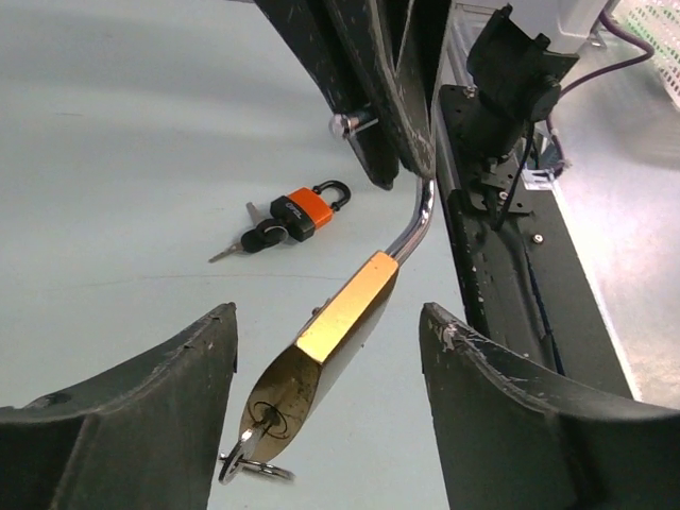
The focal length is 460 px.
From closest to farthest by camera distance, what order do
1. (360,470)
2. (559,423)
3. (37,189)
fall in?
(559,423)
(360,470)
(37,189)

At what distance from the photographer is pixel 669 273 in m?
0.480

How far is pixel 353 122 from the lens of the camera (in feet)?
0.495

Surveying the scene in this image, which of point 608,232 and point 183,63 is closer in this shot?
point 608,232

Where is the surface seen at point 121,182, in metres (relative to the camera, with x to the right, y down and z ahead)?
(-0.208, -0.069, 0.429)

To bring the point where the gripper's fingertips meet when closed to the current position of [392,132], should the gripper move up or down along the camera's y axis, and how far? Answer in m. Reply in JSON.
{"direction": "up", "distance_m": 0.059}

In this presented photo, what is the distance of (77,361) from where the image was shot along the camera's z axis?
13.20 inches

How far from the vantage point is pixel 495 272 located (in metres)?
0.440

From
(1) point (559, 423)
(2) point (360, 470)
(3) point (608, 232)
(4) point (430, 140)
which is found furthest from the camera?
(3) point (608, 232)

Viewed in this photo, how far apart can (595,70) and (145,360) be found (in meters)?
0.766

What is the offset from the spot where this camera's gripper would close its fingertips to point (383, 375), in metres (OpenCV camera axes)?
(0.039, 0.078, 0.222)

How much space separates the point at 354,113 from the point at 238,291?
0.874 ft

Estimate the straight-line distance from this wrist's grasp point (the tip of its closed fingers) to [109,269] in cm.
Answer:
29.8

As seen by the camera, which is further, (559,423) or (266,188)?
(266,188)

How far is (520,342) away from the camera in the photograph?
15.90 inches

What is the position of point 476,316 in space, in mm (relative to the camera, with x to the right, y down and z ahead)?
(123, 55, 417)

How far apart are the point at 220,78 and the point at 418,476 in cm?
46.3

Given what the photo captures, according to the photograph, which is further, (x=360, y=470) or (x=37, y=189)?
(x=37, y=189)

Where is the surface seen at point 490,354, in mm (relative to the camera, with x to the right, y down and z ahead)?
(32, 21, 98)

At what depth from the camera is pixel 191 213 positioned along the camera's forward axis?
424mm

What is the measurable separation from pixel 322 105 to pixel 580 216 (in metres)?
0.314

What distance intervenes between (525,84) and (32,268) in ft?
1.486

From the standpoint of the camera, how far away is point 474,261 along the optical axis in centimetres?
44.3

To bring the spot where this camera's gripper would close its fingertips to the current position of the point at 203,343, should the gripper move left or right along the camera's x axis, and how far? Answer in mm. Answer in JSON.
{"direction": "left", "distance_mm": 28}

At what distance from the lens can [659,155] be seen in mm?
585

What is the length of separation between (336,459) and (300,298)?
133 mm

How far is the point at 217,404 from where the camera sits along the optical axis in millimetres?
124
